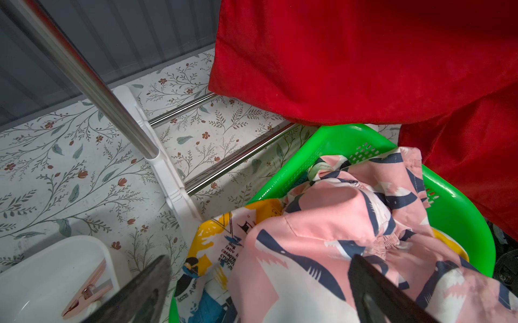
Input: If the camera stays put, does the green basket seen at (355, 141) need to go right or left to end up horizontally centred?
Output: left
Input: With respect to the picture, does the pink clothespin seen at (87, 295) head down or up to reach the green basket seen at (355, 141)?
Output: up
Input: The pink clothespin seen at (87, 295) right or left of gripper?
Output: left
